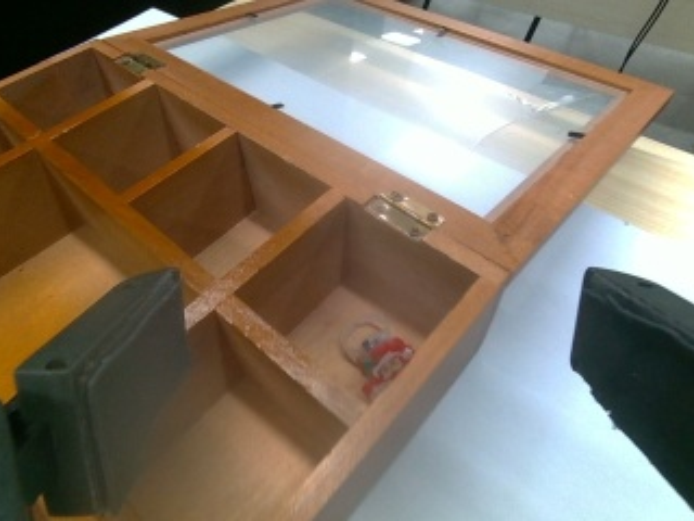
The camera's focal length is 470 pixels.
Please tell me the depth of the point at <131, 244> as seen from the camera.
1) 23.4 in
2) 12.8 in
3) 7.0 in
3
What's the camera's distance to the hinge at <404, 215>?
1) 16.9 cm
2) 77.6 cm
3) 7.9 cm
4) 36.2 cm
1
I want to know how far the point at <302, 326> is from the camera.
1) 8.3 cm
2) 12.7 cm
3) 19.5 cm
3
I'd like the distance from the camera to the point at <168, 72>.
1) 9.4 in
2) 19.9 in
1
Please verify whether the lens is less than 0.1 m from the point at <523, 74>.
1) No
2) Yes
1
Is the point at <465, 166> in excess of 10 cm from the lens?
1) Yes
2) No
1
